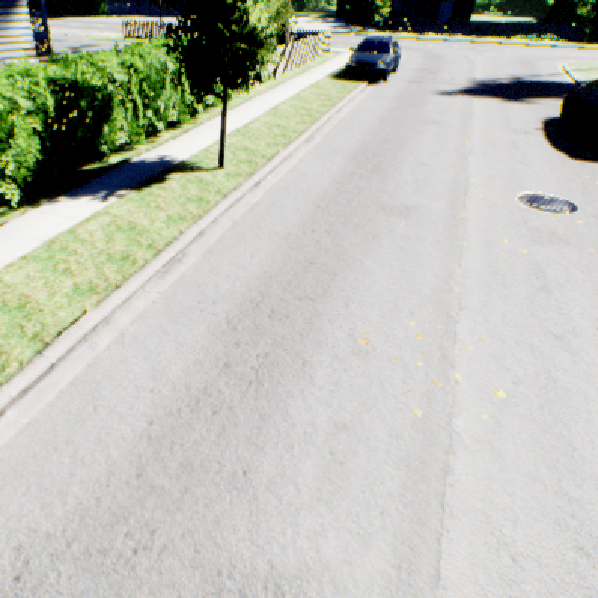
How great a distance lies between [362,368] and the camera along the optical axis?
5.88m

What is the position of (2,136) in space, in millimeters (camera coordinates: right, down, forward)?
(-5260, -2888, 7898)

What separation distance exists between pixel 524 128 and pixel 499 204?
7312mm

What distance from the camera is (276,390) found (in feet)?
17.7

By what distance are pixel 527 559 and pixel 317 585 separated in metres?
1.73

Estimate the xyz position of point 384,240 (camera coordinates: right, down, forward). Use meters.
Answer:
(1.47, -1.05, 8.84)

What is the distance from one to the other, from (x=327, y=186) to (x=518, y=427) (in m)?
7.02

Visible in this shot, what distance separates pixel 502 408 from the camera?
5.56 metres

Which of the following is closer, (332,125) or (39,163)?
(39,163)

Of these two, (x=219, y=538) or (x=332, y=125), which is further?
(x=332, y=125)

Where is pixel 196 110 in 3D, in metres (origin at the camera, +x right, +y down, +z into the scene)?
(-3.28, -5.93, 14.84)

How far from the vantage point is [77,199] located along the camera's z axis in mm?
9132

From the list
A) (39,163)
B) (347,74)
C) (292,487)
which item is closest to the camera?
(292,487)

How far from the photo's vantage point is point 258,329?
6.33m

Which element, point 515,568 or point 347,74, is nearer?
point 515,568

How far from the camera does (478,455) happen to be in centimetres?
497

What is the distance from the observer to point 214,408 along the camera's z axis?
16.7 ft

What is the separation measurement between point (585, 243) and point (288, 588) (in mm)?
8289

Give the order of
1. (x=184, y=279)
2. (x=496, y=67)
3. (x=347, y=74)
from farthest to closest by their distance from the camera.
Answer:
(x=496, y=67)
(x=347, y=74)
(x=184, y=279)

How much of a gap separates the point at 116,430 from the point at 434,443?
3.19m

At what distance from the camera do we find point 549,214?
409 inches

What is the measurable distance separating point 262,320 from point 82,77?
291 inches

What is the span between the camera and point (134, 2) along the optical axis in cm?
5700
